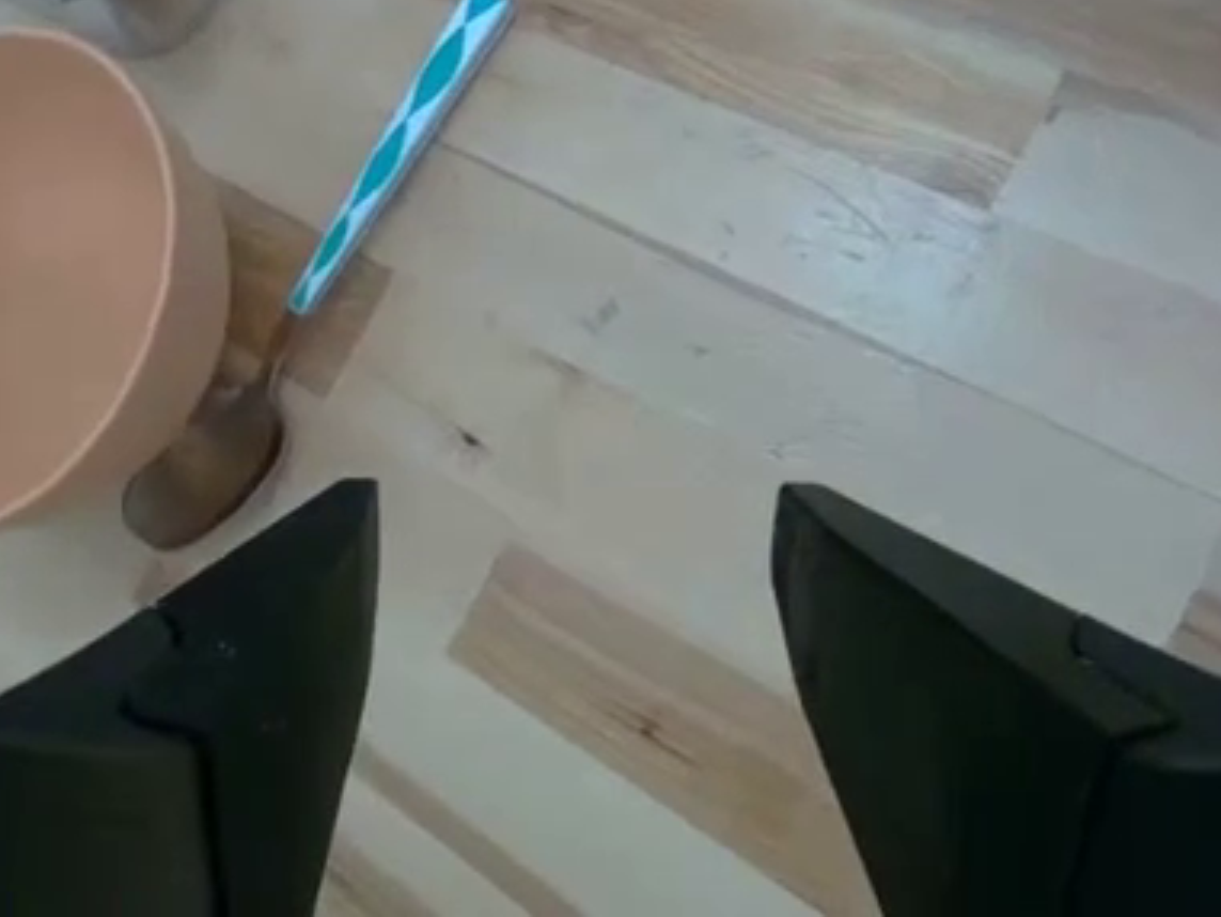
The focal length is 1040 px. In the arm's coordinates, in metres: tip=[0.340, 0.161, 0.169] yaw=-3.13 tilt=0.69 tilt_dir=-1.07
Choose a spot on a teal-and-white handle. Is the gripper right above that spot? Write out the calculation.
Teal-and-white handle: at (392, 158)
Where the gripper would land: (774, 564)
Error right in the picture ≈ -0.107 m
Error up in the picture ≈ 0.124 m
Picture right, in the arm's axes = (cos(yaw), sin(yaw)) = (cos(-3.13), sin(-3.13)) = (-1.000, -0.012)
Picture up, in the arm's axes = (-sin(yaw), cos(yaw)) = (0.012, -1.000)
Move = error right × picture right + error up × picture up = -0.107 × (-1.000, -0.012) + 0.124 × (0.012, -1.000) = (0.108, -0.123) m
Goal = tip + move = (0.340, 0.161) + (0.108, -0.123) = (0.448, 0.038) m
Length of the move = √(0.108² + (-0.123)²) = 0.164 m
Lined up (within 0.02 m)? 0.164 ≥ 0.02, so no
